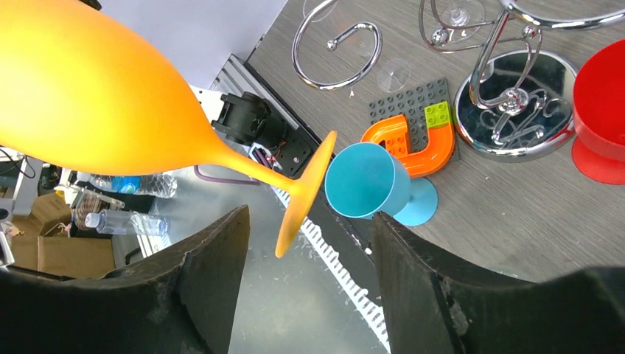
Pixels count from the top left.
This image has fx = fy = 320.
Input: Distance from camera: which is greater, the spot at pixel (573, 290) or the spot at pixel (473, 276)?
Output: the spot at pixel (473, 276)
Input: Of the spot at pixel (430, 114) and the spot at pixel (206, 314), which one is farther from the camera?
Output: the spot at pixel (430, 114)
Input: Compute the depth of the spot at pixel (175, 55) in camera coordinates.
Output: 29.7 inches
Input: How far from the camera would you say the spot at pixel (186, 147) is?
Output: 6.2 inches
